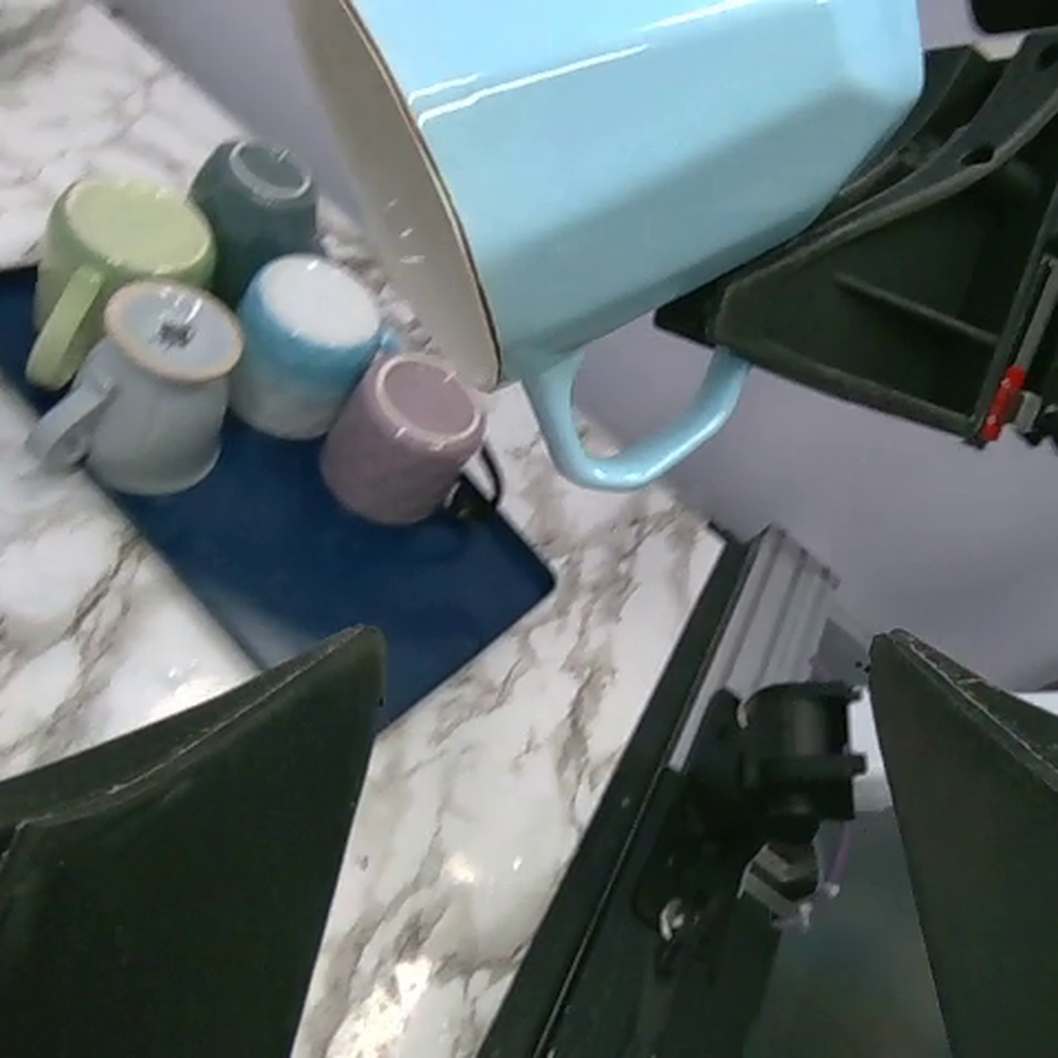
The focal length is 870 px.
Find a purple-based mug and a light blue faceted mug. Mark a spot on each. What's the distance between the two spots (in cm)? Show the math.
Purple-based mug: pixel (406, 430), depth ≈ 52.9 cm
Light blue faceted mug: pixel (569, 164), depth ≈ 14.5 cm
Difference across the image ≈ 14.0 cm
Depth difference = 52.9 − 14.5 = 38.4 cm
Total distance = √(difference across the image² + depth difference²) = √(14.0² + 38.4²) = 40.9 cm
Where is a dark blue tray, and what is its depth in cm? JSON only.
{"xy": [285, 567], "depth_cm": 53.1}
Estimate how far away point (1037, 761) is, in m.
0.087
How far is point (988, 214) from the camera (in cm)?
21.8
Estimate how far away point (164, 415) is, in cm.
46.6
